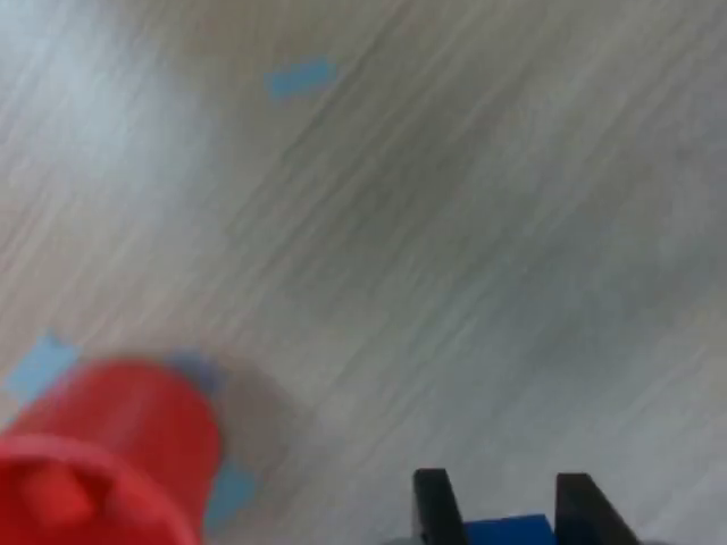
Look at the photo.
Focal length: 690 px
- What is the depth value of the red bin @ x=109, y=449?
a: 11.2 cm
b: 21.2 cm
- b: 21.2 cm
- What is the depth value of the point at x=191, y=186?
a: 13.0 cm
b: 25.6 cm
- b: 25.6 cm
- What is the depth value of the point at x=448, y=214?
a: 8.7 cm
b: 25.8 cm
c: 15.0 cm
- b: 25.8 cm
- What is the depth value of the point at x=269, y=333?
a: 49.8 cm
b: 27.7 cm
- b: 27.7 cm
